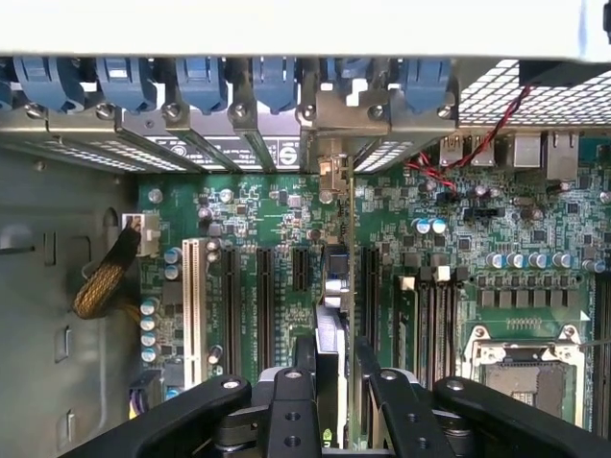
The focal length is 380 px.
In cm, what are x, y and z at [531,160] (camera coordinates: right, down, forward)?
(11.8, -3.6, 19.6)

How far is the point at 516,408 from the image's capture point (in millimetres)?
87

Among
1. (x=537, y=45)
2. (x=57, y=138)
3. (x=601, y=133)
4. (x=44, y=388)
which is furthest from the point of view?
(x=601, y=133)

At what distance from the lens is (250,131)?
11.8 centimetres

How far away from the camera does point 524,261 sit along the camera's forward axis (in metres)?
0.225

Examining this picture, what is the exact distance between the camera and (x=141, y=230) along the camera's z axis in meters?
0.197

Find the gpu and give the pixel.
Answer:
(329, 353)

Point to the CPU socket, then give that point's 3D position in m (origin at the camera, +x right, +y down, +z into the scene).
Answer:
(520,368), at (0.130, 0.084, 0.226)

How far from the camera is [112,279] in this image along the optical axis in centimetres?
15.7

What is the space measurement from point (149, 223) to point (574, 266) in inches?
9.87

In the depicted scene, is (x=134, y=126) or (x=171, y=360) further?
(x=171, y=360)

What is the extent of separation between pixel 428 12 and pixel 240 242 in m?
0.171

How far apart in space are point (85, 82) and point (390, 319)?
190 mm

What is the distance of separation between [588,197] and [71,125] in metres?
0.267

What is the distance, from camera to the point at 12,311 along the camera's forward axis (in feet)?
0.441

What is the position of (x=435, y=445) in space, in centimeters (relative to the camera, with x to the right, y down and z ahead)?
(2.4, 4.1, 7.0)

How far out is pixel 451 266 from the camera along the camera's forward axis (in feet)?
0.740

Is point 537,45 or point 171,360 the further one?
point 171,360

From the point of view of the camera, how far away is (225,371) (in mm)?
221
